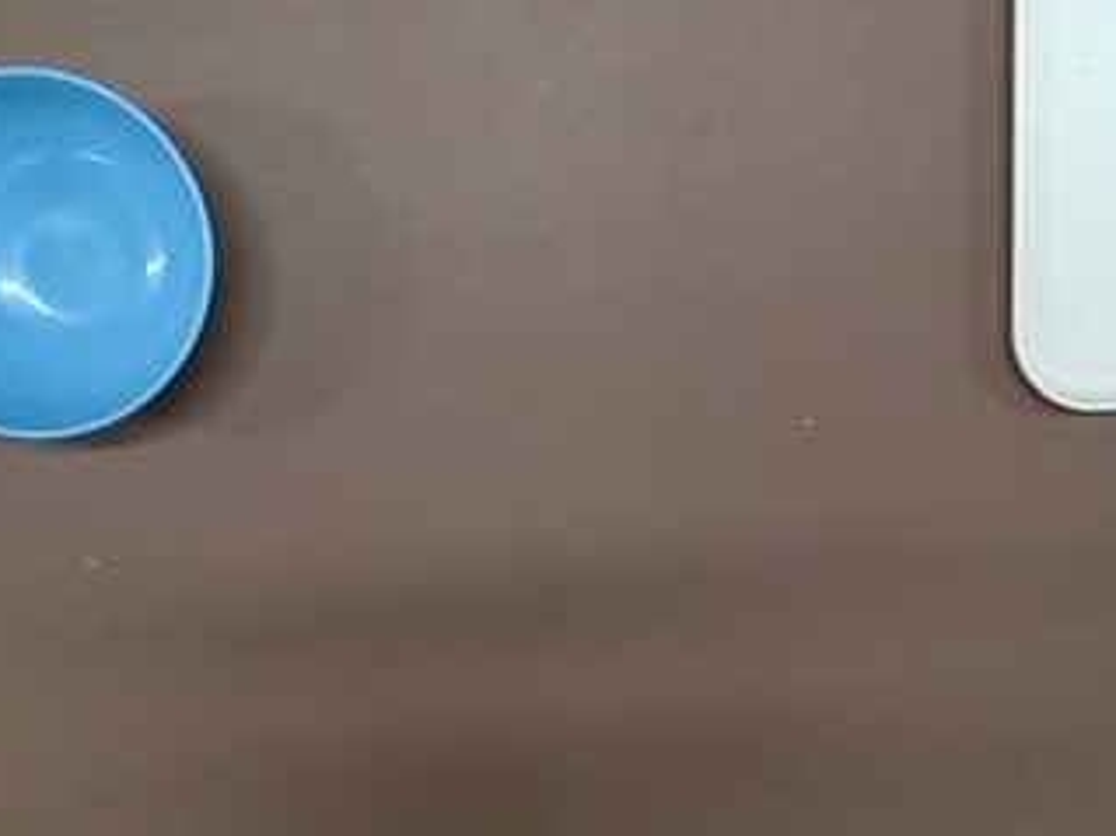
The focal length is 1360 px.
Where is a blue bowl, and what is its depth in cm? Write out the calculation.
Pixel: (29, 236)
Endpoints: (29, 68), (29, 435)
Size in the image = 435 - 68 = 367 px
Real size ≈ 13.5 cm
Depth = focal length * real size / size in the image = 1360 * 13.5 / 367 = 50.0 cm
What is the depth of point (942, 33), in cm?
53.6
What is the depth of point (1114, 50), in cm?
53.8
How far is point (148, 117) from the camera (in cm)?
53.6
